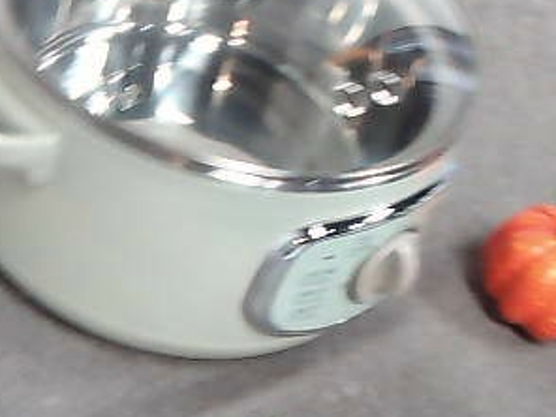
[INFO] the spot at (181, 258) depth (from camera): 35 cm.
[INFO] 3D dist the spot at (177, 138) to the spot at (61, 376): 18 cm.
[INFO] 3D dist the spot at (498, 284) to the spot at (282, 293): 18 cm.
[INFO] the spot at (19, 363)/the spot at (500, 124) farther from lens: The spot at (500, 124).
